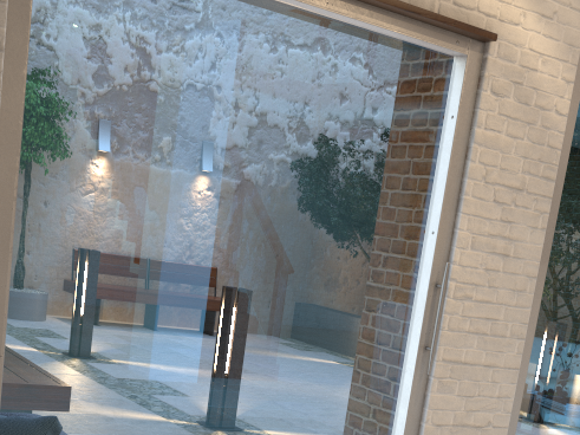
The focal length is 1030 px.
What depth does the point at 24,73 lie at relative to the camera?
374cm

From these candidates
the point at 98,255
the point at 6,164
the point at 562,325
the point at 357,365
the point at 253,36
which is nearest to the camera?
the point at 6,164

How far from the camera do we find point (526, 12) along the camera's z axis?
4.79 metres

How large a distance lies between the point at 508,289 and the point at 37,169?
222 centimetres

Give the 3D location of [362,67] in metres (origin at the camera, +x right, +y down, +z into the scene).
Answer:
(0.30, -0.59, 4.49)

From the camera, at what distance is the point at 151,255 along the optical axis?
406 cm

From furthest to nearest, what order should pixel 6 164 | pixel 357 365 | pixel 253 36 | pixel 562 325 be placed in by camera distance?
pixel 562 325
pixel 357 365
pixel 253 36
pixel 6 164

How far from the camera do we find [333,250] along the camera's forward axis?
448cm

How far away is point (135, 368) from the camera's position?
405cm

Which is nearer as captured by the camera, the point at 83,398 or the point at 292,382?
the point at 83,398

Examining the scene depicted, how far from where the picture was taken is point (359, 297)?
456cm

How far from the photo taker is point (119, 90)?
13.0ft

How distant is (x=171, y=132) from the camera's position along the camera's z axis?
408 centimetres

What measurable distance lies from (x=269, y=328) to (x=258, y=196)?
1.74ft

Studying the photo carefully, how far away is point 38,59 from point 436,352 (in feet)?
6.79

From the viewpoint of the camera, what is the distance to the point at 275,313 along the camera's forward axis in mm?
4353

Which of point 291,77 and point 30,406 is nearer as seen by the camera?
point 30,406

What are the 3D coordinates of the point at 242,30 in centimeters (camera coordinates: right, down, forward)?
(-17, -68, 421)

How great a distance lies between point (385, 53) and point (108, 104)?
123 centimetres

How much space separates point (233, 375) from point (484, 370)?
51.1 inches

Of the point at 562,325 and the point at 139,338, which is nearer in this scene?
the point at 139,338

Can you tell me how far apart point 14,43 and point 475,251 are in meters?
2.14

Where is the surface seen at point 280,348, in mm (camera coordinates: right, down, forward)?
(-43, 539, 4373)
